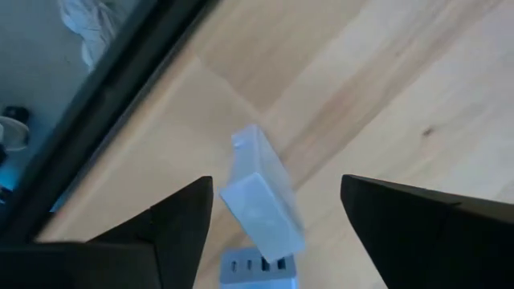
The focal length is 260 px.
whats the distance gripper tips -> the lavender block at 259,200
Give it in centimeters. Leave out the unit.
2.5
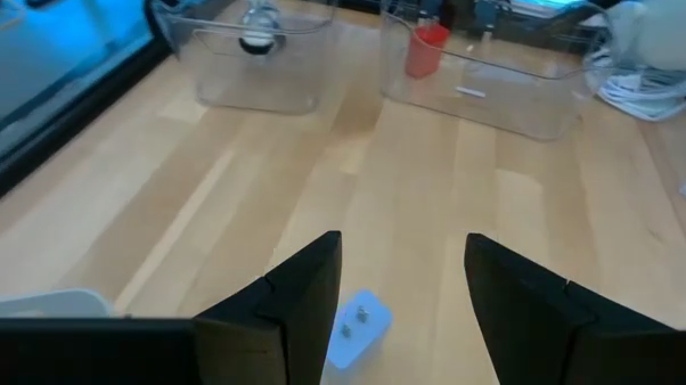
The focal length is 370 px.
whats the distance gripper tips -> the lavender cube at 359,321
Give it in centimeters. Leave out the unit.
13.0
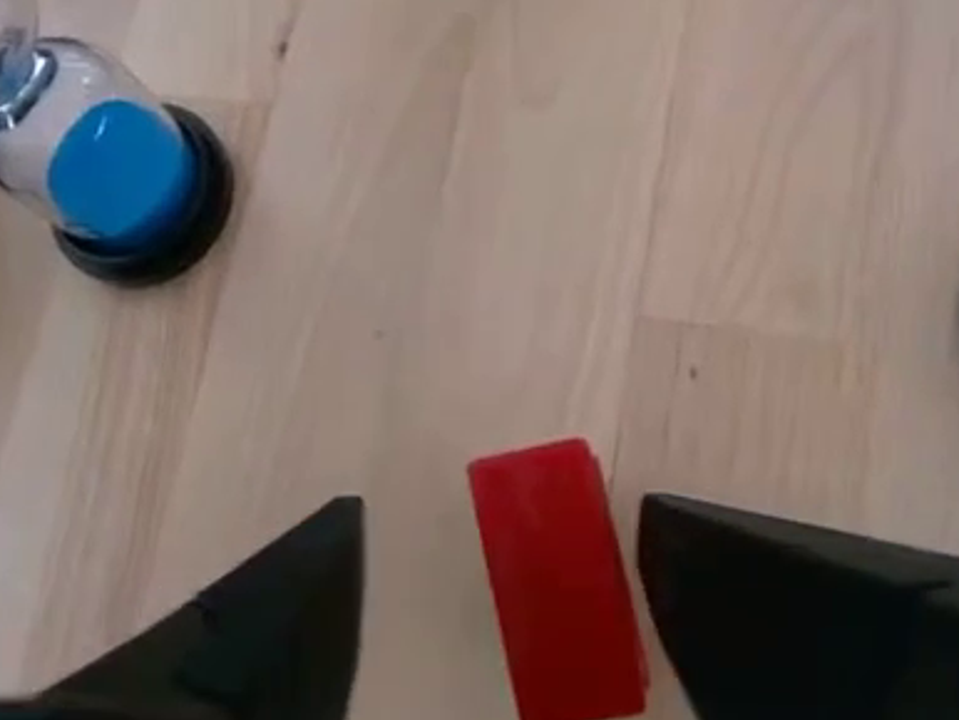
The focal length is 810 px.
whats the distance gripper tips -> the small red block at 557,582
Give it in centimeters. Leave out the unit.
1.0
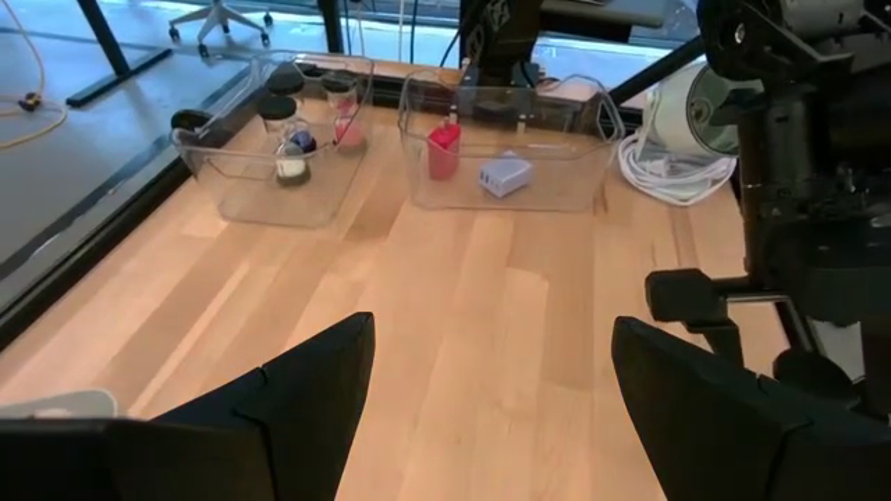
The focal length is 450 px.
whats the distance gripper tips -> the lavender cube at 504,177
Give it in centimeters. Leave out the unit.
43.0
